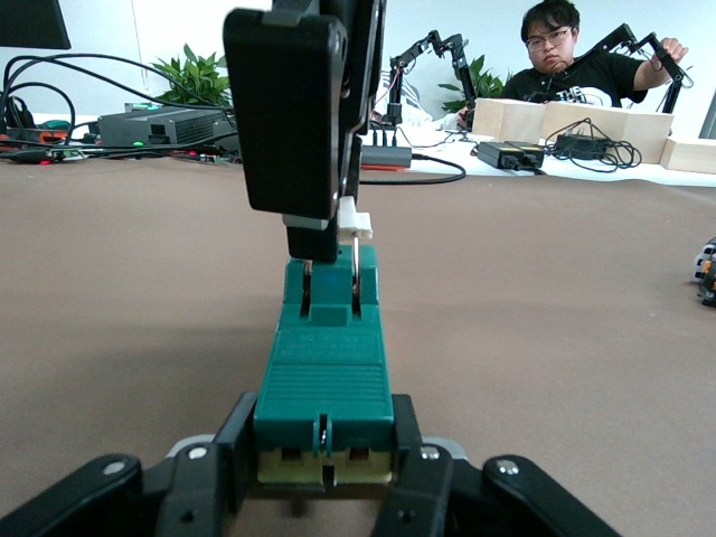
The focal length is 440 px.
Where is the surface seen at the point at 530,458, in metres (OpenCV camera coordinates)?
(0.061, 0.067, 0.156)

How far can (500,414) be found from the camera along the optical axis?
176 mm

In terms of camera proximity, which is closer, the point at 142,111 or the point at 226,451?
the point at 226,451

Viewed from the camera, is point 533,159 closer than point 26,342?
No

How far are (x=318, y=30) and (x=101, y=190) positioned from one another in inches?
17.47

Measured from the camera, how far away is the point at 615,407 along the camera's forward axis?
7.16 inches

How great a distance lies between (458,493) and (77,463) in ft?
0.418

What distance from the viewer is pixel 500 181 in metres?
0.583

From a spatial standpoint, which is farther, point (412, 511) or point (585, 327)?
point (585, 327)

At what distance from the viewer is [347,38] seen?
0.465ft

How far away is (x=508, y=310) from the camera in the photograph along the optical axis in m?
0.257

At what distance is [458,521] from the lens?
0.352 feet

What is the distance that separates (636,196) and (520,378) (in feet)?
1.512

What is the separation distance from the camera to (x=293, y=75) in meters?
0.120

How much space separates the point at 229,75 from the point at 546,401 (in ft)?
0.566

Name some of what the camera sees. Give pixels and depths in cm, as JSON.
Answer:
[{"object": "load switch", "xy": [324, 382], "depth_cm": 14.5}]

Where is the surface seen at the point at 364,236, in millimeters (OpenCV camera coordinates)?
(1, -18, 215)

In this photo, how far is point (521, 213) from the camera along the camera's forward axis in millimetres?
450
